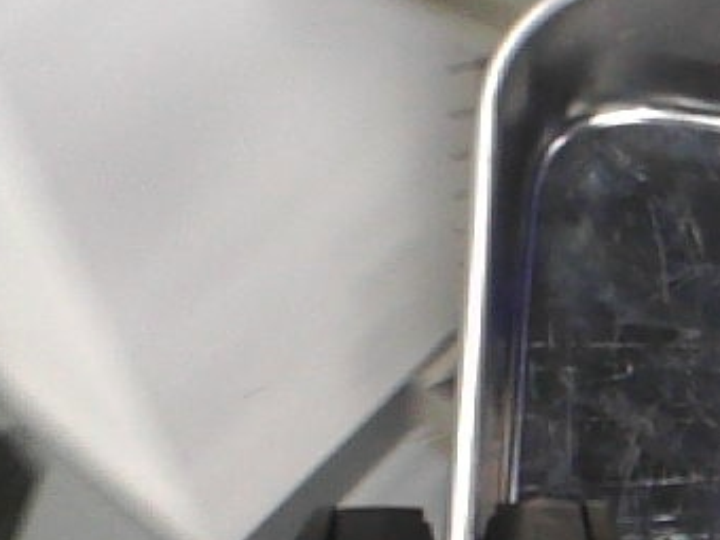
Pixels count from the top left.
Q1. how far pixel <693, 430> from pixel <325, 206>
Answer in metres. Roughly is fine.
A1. Approx. 0.66 metres.

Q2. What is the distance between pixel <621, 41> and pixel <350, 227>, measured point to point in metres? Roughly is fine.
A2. Approx. 0.67 metres.

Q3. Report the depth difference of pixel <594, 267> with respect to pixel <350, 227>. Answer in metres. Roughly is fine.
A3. Approx. -0.67 metres.

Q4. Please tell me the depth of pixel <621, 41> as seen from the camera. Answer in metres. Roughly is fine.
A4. Approx. 0.18 metres.

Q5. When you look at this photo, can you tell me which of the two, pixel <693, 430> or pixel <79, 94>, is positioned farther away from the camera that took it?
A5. Pixel <79, 94>.

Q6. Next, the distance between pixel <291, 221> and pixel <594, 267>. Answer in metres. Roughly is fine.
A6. Approx. 0.63 metres.

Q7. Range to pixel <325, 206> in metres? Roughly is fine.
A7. Approx. 0.81 metres.

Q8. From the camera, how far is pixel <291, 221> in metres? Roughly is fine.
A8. Approx. 0.79 metres.

